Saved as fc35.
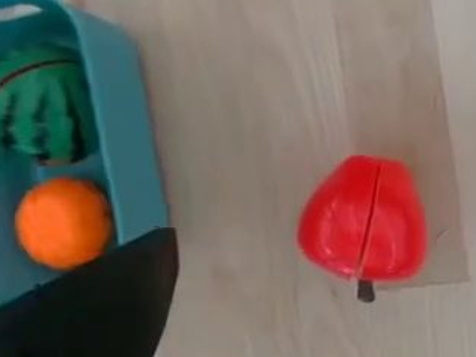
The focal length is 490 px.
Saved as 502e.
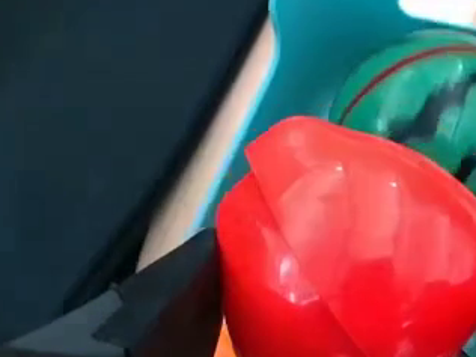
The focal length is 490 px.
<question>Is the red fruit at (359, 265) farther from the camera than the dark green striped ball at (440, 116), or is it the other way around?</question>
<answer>dark green striped ball</answer>
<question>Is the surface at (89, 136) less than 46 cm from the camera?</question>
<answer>Yes.</answer>
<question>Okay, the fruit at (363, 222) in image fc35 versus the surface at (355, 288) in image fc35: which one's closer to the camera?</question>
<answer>fruit at (363, 222) in image fc35</answer>
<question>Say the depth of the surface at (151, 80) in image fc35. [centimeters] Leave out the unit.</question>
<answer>27.8</answer>
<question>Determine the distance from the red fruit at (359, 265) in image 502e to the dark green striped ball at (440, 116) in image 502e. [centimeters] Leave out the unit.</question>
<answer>5.9</answer>
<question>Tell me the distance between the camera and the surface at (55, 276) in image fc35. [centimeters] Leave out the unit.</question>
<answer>28.9</answer>
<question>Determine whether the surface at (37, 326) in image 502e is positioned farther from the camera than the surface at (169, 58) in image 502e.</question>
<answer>No.</answer>
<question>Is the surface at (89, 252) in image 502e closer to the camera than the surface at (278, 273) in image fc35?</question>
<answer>Yes.</answer>
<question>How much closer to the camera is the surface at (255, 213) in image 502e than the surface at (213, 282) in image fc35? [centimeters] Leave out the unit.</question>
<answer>20.3</answer>
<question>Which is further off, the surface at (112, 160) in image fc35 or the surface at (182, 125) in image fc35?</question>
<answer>surface at (182, 125) in image fc35</answer>
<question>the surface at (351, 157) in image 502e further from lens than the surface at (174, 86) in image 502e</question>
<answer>No.</answer>
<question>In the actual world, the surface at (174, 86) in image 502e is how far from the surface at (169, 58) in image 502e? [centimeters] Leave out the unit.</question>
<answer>1.4</answer>
